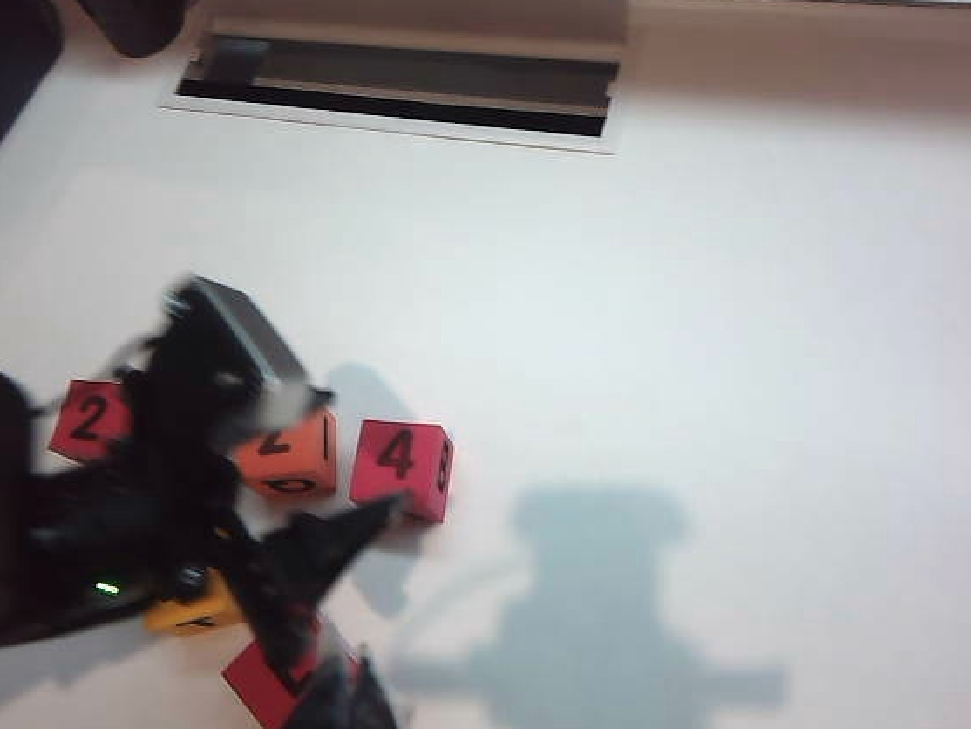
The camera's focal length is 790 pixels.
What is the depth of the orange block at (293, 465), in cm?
50.4
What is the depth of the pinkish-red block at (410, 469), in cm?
48.7
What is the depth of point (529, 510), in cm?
49.7
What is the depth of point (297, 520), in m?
0.33
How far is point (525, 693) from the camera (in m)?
0.46
